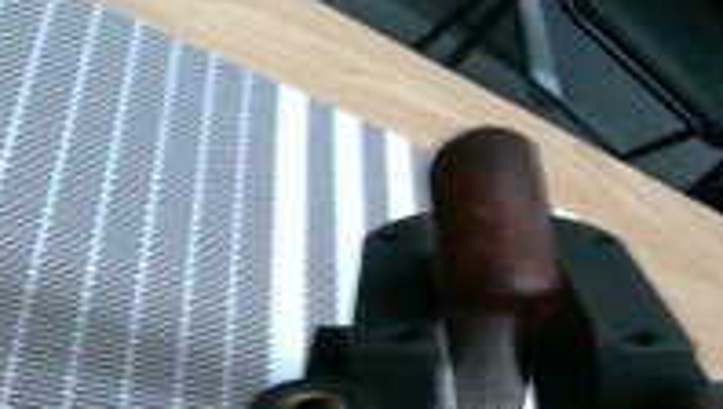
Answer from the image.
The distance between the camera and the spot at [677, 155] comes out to 1857 mm.
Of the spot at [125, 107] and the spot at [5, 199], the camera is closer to the spot at [5, 199].
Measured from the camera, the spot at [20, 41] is 230 mm away.
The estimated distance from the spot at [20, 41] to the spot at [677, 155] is 1836 mm.
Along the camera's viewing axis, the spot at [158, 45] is 262 mm out.
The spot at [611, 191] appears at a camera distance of 386 mm.
